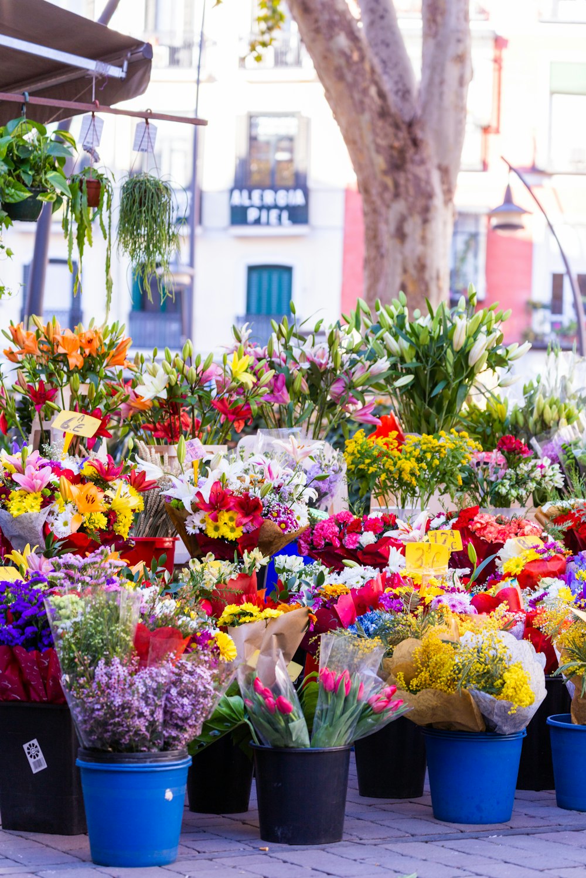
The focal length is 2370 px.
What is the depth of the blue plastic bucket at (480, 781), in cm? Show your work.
Edges: (423, 733), (525, 733)
Physical size: about 28.1 cm
Size in the image = 525 - 423 = 102 px
Distance from the camera = focal length * physical size / size in the image = 2370 * 28.1 / 102 = 652.9 cm
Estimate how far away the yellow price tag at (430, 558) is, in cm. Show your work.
Edges: (405, 557), (449, 557)
Physical size: about 14.5 cm
Size in the image = 449 - 405 = 44 px
Distance from the camera = focal length * physical size / size in the image = 2370 * 14.5 / 44 = 781.0 cm
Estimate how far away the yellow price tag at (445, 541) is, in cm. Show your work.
Edges: (428, 540), (462, 540)
Physical size: about 11.4 cm
Size in the image = 462 - 428 = 34 px
Distance from the camera = focal length * physical size / size in the image = 2370 * 11.4 / 34 = 794.6 cm
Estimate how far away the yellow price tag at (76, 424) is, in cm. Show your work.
Edges: (55, 417), (97, 429)
Physical size: about 16.6 cm
Size in the image = sqrt((97 - 55)^2 + (429 - 417)^2) = 44 px
Distance from the camera = focal length * physical size / size in the image = 2370 * 16.6 / 44 = 894.1 cm
